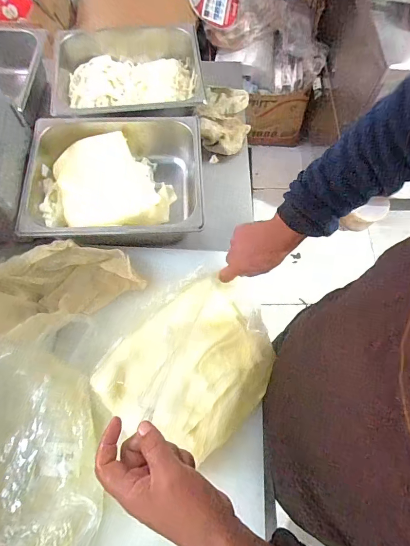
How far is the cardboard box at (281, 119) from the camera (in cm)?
152.1
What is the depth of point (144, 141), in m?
0.64
